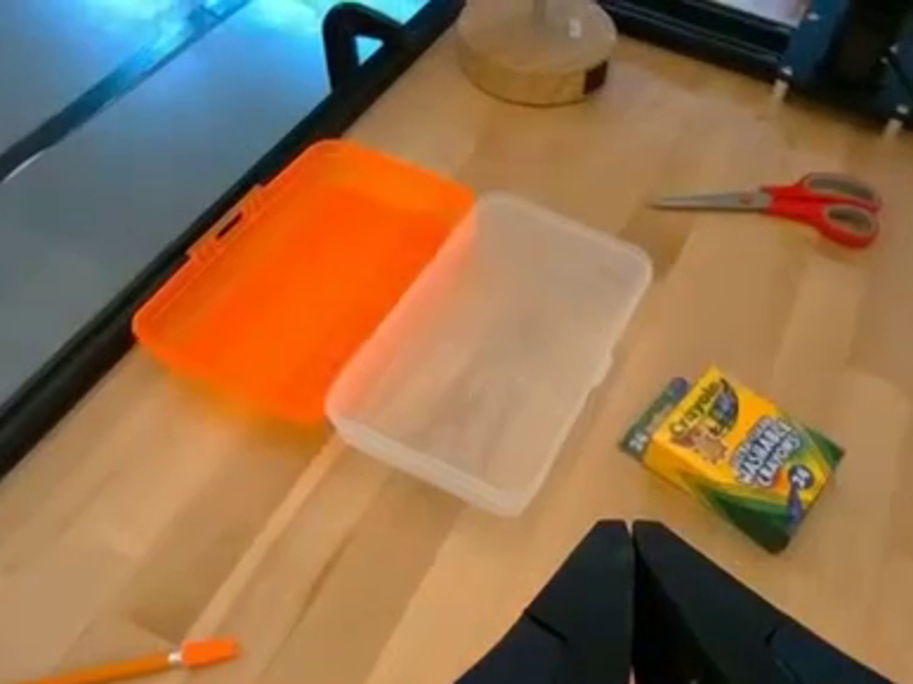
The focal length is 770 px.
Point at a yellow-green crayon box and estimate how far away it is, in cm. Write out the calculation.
Pixel: (716, 437)
Opposite edges: (659, 399), (813, 504)
Apparent size = √((813 - 659)² + (504 - 399)²) = 186 px
Real size ≈ 11.8 cm
Depth = focal length × real size / apparent size = 770 × 11.8 / 186 = 48.8 cm
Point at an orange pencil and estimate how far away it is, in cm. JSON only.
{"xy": [201, 652], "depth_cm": 38.6}
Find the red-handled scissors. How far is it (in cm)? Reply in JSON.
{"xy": [829, 201], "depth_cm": 62.0}
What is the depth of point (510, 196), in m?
0.545
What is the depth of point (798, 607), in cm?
43.3
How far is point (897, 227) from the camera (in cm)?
62.1
